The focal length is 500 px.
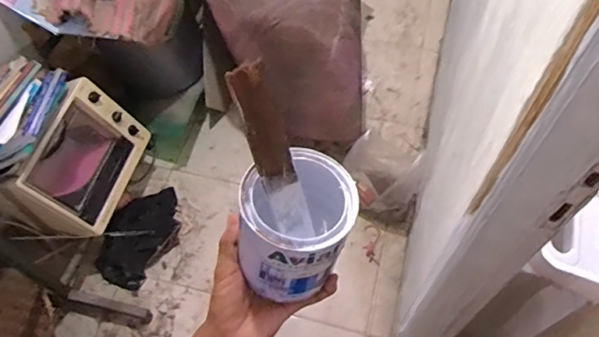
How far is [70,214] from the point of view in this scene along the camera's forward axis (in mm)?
1558

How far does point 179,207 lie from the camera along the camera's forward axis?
6.046ft

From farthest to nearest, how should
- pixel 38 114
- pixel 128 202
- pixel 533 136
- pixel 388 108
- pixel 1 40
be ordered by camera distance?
1. pixel 388 108
2. pixel 128 202
3. pixel 1 40
4. pixel 38 114
5. pixel 533 136

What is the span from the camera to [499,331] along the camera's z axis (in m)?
1.502

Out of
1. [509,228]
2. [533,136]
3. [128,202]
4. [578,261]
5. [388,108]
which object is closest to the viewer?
[533,136]

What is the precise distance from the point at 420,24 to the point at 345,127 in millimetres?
857

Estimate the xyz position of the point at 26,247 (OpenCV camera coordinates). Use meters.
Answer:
(-0.847, 0.246, 1.546)

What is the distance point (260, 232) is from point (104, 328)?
1.404 metres

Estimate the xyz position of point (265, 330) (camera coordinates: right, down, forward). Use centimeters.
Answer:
(-3.4, 16.4, 50.3)

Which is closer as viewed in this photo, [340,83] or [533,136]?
[533,136]

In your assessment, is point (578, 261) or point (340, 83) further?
point (340, 83)

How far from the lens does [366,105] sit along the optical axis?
204.9 centimetres

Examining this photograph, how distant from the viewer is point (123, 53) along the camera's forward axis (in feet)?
6.204

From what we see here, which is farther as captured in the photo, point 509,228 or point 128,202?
point 128,202

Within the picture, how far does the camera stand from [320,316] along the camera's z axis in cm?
160.7

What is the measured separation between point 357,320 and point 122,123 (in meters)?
1.018

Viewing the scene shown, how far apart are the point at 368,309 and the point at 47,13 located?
4.548 ft

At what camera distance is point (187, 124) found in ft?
6.478

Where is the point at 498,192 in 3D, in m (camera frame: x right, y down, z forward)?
(0.261, 0.031, 0.653)

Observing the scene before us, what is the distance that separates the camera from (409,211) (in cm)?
174.2

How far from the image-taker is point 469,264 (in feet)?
2.847

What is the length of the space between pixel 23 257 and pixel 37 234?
0.094 meters

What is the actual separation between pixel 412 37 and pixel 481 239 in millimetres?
1599
